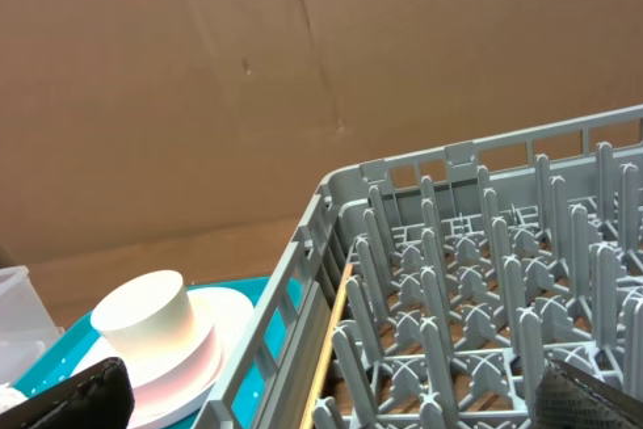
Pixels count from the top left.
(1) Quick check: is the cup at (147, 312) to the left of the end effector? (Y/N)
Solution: Y
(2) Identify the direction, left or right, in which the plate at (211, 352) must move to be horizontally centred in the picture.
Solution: right
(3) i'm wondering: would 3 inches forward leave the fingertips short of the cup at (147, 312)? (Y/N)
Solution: Y
